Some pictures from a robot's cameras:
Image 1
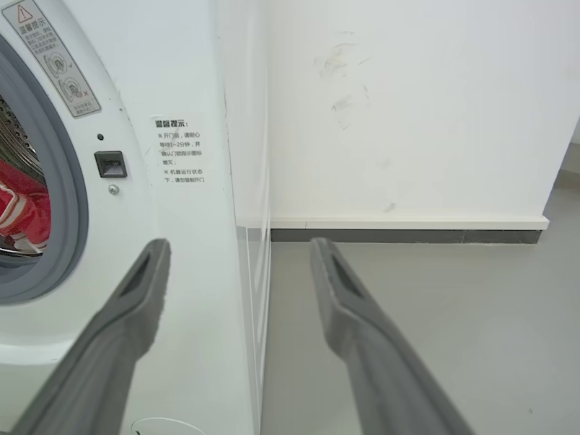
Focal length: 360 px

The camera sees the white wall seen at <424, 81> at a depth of 78.7 centimeters.
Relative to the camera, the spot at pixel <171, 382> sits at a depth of 38.5 centimeters.
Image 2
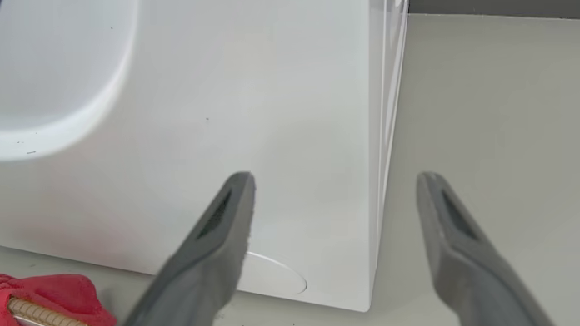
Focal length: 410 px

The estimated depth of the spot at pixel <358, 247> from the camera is 29.8 centimeters.
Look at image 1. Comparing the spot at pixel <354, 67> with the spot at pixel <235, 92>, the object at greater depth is the spot at pixel <354, 67>.
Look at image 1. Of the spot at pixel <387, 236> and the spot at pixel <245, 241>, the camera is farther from the spot at pixel <387, 236>.
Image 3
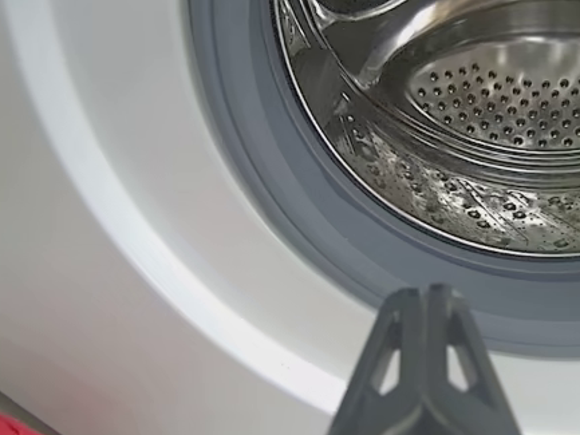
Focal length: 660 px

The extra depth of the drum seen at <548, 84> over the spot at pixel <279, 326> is 25.0 centimeters.
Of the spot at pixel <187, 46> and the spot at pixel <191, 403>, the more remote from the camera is the spot at pixel <191, 403>.
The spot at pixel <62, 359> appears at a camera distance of 48.2 centimeters.
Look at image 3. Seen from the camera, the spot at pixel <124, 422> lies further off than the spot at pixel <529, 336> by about 14.5 centimeters.
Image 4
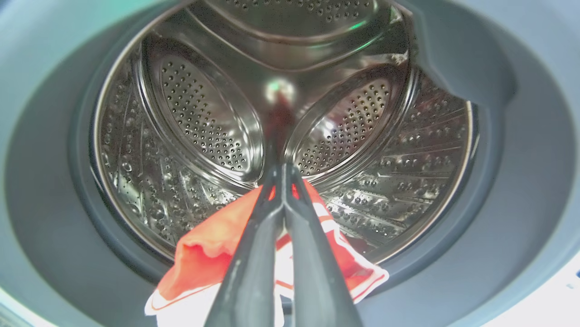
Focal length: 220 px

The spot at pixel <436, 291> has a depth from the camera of 20.4 centimeters.
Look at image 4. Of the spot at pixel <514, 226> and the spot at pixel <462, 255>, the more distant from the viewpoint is the spot at pixel <462, 255>.
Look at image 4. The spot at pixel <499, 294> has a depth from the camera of 15.6 centimeters.
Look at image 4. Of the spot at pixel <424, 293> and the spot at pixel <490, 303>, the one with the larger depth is the spot at pixel <424, 293>.
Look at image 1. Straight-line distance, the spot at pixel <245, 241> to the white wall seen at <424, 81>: 62.9 centimeters.
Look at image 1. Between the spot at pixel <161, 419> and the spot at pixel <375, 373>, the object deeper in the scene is the spot at pixel <161, 419>.
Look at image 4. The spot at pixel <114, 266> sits 16.9 centimeters from the camera.
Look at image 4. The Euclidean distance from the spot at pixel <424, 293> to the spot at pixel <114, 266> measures 27.7 centimeters.
